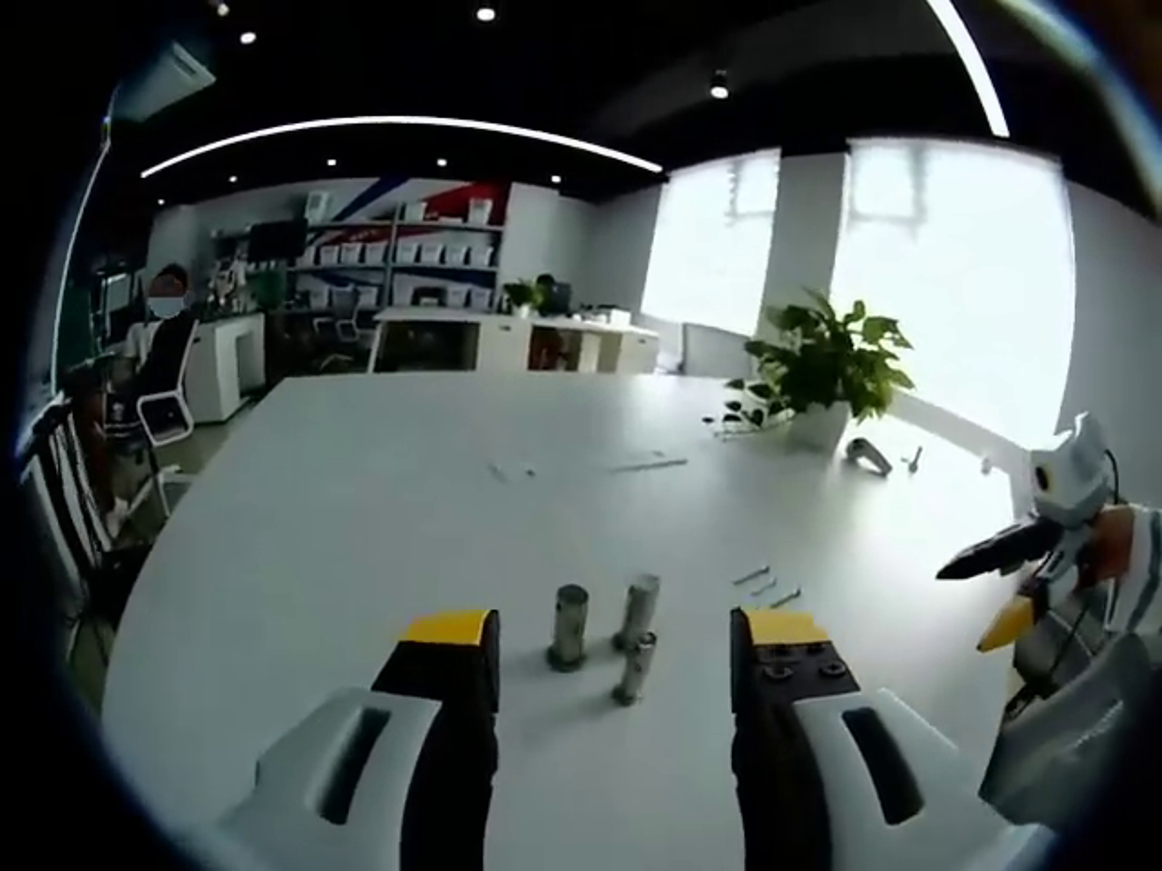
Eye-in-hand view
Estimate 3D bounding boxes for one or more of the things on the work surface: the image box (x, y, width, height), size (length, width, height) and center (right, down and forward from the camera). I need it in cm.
1. metal cylinder: [612, 631, 45, 75]; [1.5, 0.9, 6.2]; [2.8, 14.0, 19.0] cm
2. metal cylinder: [547, 584, 41, 87]; [2.0, 1.6, 6.2]; [-0.9, 12.5, 21.8] cm

